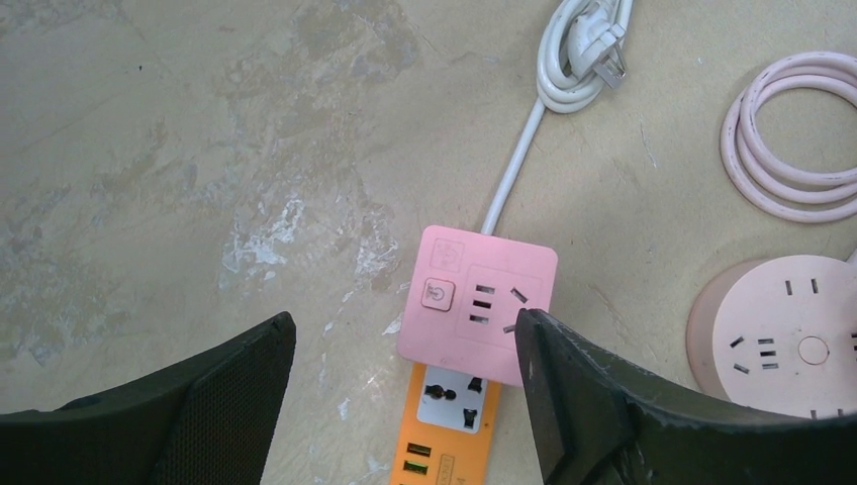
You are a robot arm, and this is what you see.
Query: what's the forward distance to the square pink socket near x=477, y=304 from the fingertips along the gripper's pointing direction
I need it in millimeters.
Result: around 22 mm
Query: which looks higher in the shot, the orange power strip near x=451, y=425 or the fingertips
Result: the fingertips
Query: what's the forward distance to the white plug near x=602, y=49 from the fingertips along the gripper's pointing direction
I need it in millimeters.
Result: around 162 mm
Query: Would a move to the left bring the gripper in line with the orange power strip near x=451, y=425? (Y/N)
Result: N
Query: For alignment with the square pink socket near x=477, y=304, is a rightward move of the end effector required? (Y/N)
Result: Y
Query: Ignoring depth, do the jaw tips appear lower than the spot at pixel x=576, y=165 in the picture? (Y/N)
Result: Y
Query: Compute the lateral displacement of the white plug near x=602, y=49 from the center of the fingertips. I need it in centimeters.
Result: 10.2 cm to the right
